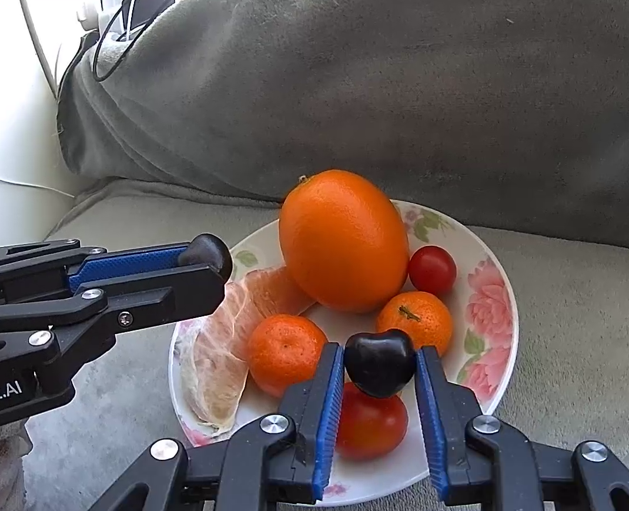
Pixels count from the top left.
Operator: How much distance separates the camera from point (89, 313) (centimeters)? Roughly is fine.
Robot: 9
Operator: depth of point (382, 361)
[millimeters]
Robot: 111
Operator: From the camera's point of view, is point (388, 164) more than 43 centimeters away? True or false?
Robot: False
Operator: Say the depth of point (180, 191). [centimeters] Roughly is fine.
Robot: 38
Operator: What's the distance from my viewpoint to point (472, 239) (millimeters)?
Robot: 178
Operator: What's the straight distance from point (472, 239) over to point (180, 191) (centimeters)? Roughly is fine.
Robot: 31
